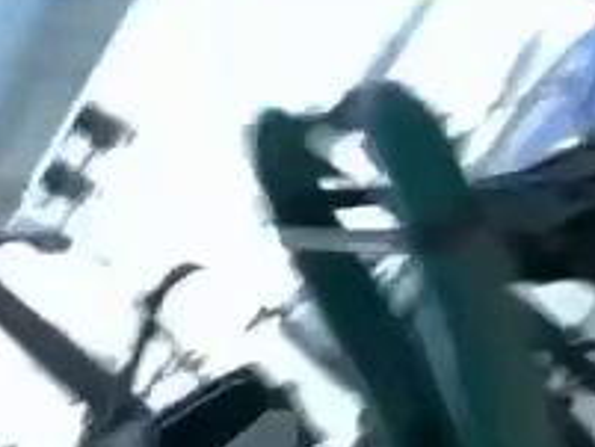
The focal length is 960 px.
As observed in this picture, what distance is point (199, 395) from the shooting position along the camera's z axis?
0.945 ft

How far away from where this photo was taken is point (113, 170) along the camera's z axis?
390.6 centimetres

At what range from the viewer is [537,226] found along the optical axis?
473 mm

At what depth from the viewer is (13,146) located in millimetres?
3572

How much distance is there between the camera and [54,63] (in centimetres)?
359.8

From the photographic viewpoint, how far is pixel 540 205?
1.569ft
